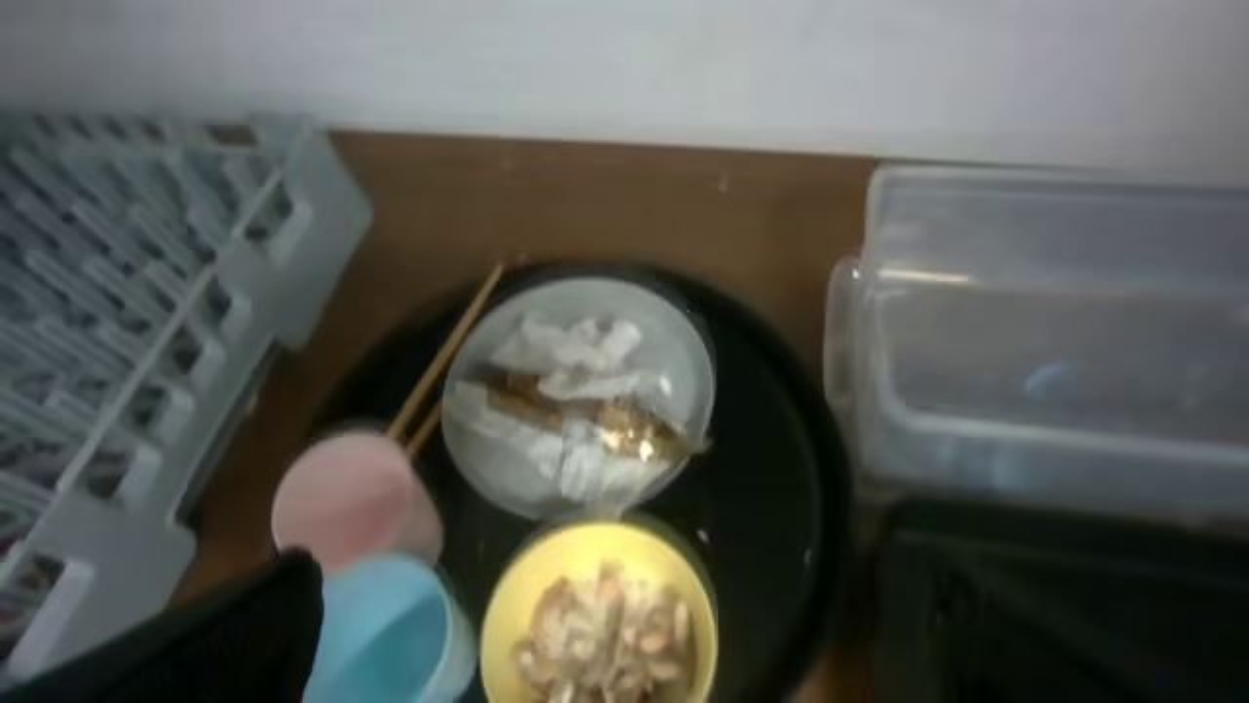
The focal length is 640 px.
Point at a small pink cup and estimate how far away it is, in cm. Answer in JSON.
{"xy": [354, 506], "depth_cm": 33.6}
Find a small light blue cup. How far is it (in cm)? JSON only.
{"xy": [397, 651], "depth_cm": 32.0}
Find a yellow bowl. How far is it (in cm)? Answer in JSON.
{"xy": [570, 549], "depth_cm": 35.8}
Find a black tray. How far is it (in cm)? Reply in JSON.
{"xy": [752, 506], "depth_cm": 39.4}
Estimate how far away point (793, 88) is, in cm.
52.2
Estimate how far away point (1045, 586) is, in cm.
35.2
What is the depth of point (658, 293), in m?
0.470
